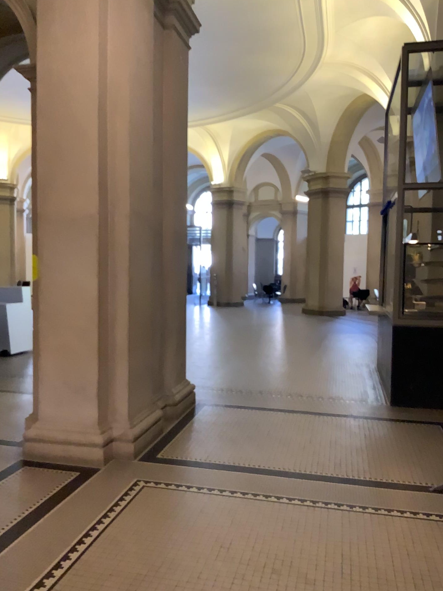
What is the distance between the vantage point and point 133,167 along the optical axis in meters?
4.18

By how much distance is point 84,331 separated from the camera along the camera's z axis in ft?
13.2

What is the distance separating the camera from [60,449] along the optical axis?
404 cm

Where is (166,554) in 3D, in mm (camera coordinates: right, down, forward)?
(-298, 1402, 2745)

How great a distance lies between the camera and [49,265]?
409 cm

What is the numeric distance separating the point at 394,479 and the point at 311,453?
0.70m

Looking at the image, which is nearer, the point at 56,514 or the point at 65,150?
the point at 56,514

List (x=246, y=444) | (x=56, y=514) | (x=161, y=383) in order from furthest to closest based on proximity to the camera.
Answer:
(x=161, y=383) → (x=246, y=444) → (x=56, y=514)

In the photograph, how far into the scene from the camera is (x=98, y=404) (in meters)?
4.16

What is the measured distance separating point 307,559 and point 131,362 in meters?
2.32

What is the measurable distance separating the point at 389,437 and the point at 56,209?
3546mm

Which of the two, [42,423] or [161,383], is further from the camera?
[161,383]

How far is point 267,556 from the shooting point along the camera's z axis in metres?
2.75

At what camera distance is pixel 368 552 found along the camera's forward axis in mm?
2799

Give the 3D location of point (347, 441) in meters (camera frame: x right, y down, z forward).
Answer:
(1.12, 1.30, 4.50)

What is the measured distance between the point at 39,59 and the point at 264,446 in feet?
12.2

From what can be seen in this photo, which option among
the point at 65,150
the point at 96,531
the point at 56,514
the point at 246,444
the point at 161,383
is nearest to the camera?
the point at 96,531

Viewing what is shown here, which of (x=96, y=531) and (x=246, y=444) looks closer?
(x=96, y=531)

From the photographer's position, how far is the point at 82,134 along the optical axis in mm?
3950

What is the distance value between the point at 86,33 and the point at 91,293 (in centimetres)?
205

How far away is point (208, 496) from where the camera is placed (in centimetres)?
346

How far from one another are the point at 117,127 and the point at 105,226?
81 cm

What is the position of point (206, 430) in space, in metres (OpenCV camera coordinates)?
(-0.14, 1.26, 4.73)
